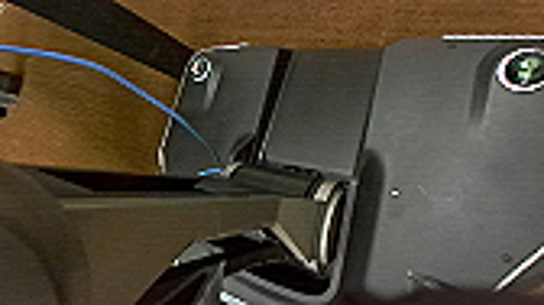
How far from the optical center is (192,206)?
0.19 metres

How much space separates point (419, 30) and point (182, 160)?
608 mm

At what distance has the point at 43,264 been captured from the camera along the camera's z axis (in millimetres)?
109

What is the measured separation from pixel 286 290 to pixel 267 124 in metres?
0.28

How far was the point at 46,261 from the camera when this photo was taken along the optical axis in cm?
11.1

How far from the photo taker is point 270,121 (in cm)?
55.4

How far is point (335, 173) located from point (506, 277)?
0.24 meters

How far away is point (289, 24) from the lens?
0.85 meters

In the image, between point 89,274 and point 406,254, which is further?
point 406,254

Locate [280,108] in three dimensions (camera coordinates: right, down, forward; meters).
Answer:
(0.016, -0.084, 0.563)

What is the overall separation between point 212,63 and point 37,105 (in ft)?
3.52

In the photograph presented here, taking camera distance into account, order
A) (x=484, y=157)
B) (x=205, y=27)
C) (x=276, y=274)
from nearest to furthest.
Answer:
1. (x=484, y=157)
2. (x=276, y=274)
3. (x=205, y=27)

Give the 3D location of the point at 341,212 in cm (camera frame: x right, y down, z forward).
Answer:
(9.2, 7.9, 38.5)

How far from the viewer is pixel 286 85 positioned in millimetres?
572

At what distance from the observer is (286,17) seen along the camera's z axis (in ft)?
2.83

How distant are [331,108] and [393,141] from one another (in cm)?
13.3

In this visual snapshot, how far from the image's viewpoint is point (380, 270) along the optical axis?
15.22 inches

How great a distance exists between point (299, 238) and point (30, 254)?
255 millimetres

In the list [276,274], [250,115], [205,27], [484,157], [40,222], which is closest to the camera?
[40,222]

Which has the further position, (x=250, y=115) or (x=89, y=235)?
(x=250, y=115)

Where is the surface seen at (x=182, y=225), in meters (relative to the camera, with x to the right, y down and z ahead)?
(-0.056, 0.046, 0.186)

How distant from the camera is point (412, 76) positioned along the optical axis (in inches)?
16.81

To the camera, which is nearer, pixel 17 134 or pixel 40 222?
pixel 40 222
